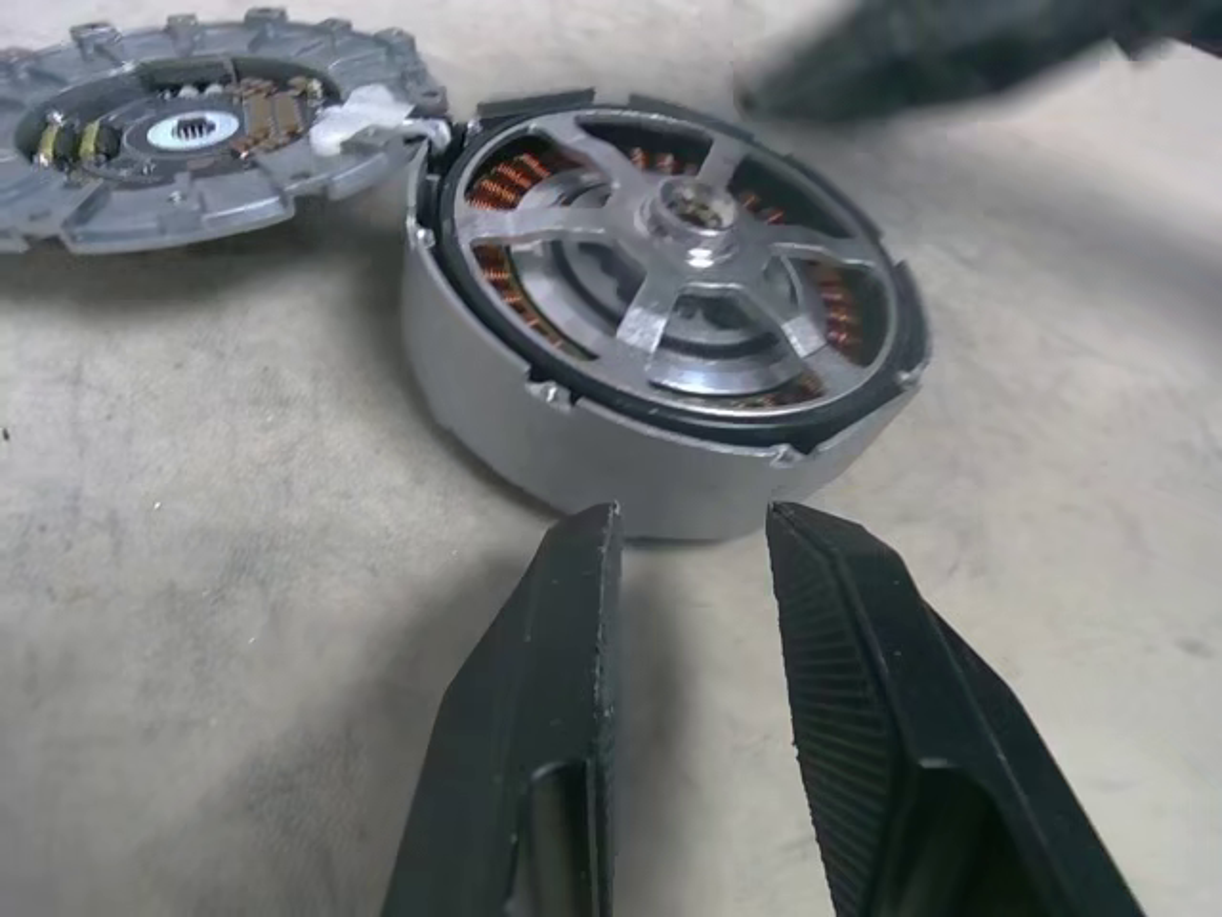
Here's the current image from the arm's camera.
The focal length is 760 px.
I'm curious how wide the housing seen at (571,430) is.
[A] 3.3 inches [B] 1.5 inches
[A] 3.3 inches
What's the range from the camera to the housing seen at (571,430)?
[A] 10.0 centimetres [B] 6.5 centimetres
[A] 10.0 centimetres
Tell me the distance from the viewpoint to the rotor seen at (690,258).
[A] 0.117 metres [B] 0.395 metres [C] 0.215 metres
[A] 0.117 metres
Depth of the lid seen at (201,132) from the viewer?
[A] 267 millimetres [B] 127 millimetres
[B] 127 millimetres
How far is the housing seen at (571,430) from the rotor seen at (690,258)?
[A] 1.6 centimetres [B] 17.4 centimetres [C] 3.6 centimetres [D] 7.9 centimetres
[C] 3.6 centimetres
